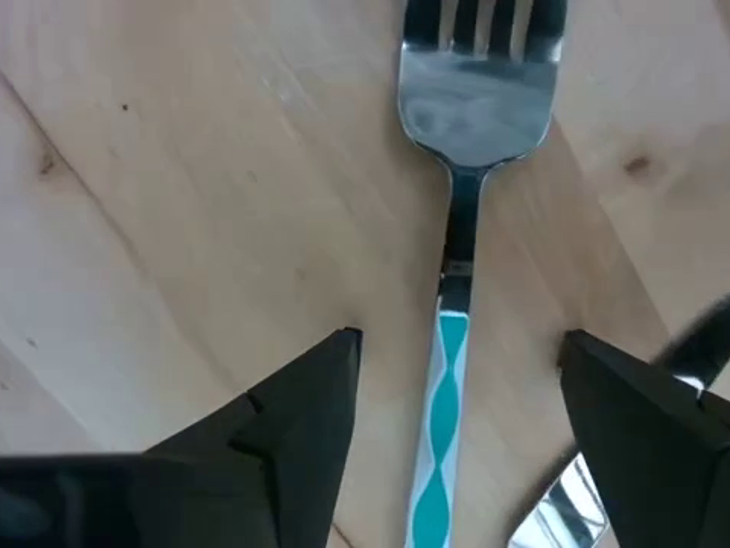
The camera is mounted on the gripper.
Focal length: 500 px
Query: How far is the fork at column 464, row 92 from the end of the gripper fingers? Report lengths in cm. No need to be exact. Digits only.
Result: 5
